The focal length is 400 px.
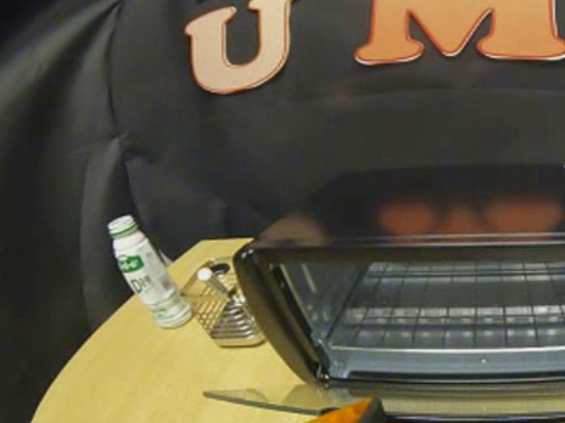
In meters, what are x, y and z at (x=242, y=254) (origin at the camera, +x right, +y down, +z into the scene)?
(-0.030, 0.034, 0.294)

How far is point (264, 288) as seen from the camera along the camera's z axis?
302 mm

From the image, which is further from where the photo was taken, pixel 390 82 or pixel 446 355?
pixel 390 82

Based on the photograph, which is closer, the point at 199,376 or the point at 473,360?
the point at 473,360

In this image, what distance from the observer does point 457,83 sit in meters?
0.644

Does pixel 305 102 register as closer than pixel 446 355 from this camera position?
No

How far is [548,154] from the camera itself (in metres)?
0.598

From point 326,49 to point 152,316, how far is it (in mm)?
639

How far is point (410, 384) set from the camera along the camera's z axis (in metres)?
0.305

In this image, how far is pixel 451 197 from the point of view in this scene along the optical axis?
0.307 metres

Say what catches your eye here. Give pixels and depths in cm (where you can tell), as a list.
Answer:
- glass door (480,398)
- glossy black toaster oven (492,208): 26.4 cm
- smooth pale wood table (126,400)

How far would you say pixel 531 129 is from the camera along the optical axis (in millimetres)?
600

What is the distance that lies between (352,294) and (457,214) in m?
0.182

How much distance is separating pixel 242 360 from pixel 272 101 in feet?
1.986

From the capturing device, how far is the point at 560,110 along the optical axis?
0.559 metres

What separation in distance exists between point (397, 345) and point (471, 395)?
91 mm

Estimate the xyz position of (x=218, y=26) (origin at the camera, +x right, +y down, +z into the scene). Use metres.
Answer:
(-0.220, -0.493, 0.859)

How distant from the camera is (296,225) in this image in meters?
0.321
